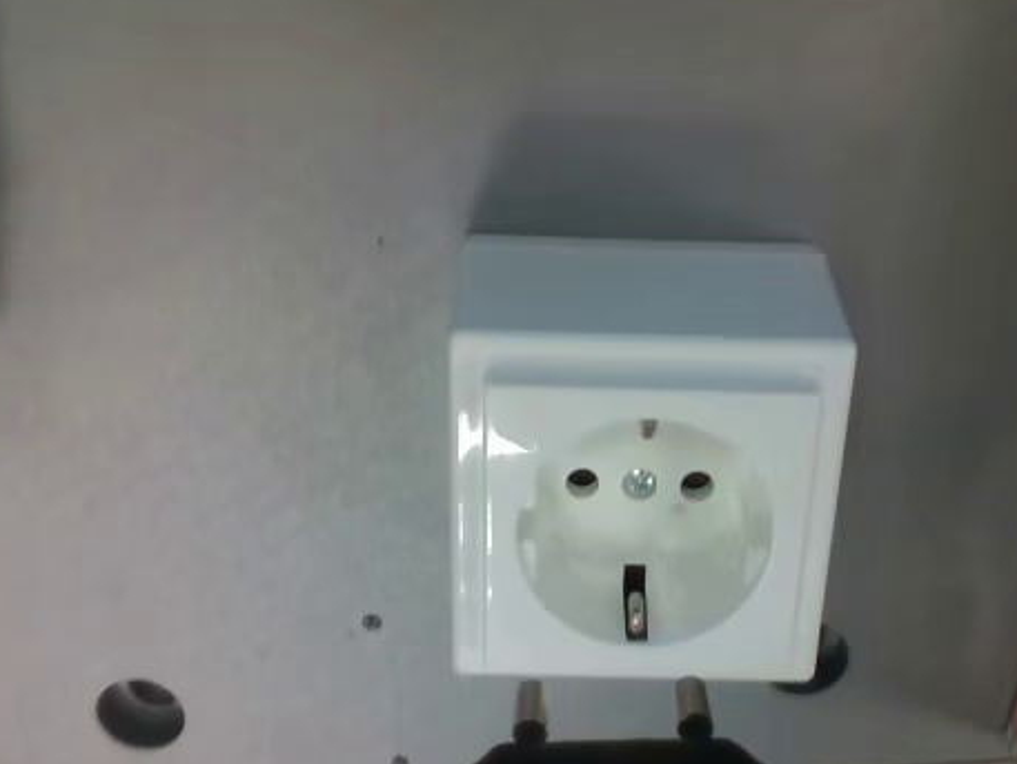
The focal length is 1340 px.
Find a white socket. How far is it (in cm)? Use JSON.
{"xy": [653, 390], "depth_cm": 19.7}
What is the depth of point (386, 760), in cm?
28.9
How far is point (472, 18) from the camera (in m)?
0.221
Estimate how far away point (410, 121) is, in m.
0.228
